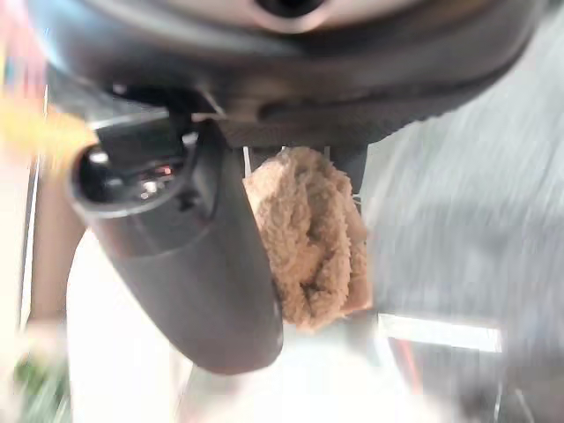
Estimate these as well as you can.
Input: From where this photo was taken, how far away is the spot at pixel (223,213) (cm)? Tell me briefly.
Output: The range from the camera to the spot at pixel (223,213) is 6.4 centimetres.
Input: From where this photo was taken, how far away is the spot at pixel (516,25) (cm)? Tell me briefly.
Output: The range from the camera to the spot at pixel (516,25) is 4.8 centimetres.
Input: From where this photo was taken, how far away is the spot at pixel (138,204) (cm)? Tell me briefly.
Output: The range from the camera to the spot at pixel (138,204) is 5.2 centimetres.
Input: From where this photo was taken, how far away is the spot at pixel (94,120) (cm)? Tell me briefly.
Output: The range from the camera to the spot at pixel (94,120) is 5.1 centimetres.
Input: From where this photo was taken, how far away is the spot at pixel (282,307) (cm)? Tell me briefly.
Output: The range from the camera to the spot at pixel (282,307) is 9.6 centimetres.
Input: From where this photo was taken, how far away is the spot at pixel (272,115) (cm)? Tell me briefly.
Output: The range from the camera to the spot at pixel (272,115) is 6.1 centimetres.
